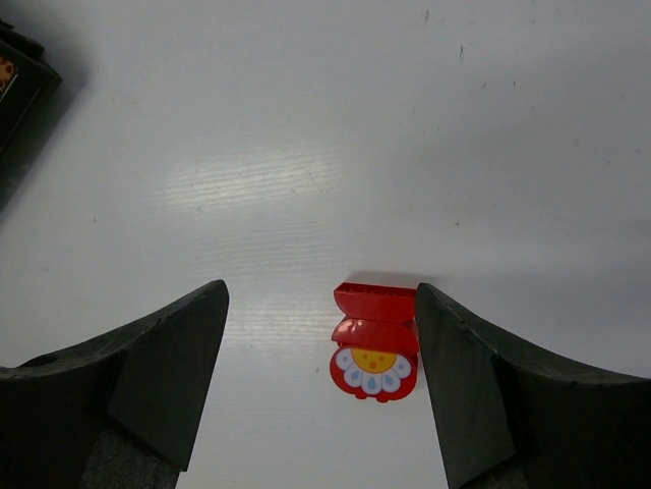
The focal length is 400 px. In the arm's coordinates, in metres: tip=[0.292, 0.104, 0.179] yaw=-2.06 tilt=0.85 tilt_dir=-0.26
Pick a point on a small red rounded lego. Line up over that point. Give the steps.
Small red rounded lego: pixel (373, 364)
Where the gripper would land: (382, 255)
Gap right in the image ≈ -0.002 m
Gap up in the image ≈ -0.076 m
Image right, in the arm's axes = (cos(yaw), sin(yaw)) = (cos(-2.06), sin(-2.06)) = (-0.470, -0.883)
Image up, in the arm's axes = (-sin(yaw), cos(yaw)) = (0.883, -0.470)
Move = gap right × image right + gap up × image up = -0.002 × (-0.470, -0.883) + (-0.076) × (0.883, -0.470) = (-0.066, 0.037) m
Target = tip + move = (0.292, 0.104) + (-0.066, 0.037) = (0.226, 0.141) m
Length of the move = √((-0.066)² + 0.037²) = 0.076 m
Lined up to begin with (within 0.02 m)? 0.076 ≥ 0.02, so no
